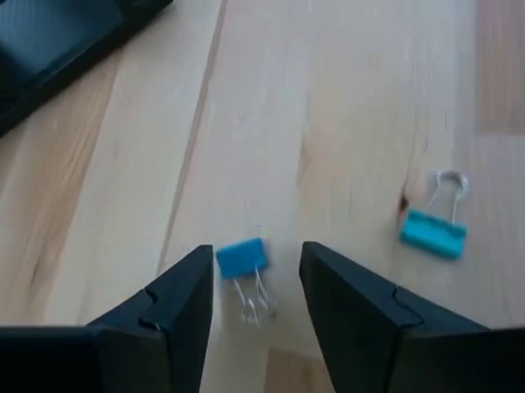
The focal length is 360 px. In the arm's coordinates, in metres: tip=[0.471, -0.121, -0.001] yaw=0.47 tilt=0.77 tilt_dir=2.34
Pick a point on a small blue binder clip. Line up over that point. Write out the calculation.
Small blue binder clip: at (242, 260)
Spot straight below the gripper: (260, 261)
Gap right in the picture ~ -0.005 m
Gap up in the picture ~ 0.000 m
Picture right, in the arm's axes = (cos(yaw), sin(yaw)) = (cos(0.47), sin(0.47)) = (0.892, 0.453)
Picture up, in the arm's axes = (-sin(yaw), cos(yaw)) = (-0.453, 0.892)
Move = gap right * picture right + gap up * picture up = -0.005 * (0.892, 0.453) + 0.000 * (-0.453, 0.892) = (-0.004, -0.002) m
New position = tip + move = (0.471, -0.121) + (-0.004, -0.002) = (0.467, -0.123) m
Distance to move = sqrt((-0.004)**2 + (-0.002)**2) = 0.004 m
Already lined up (within 0.02 m)? 0.004 < 0.02, so yes
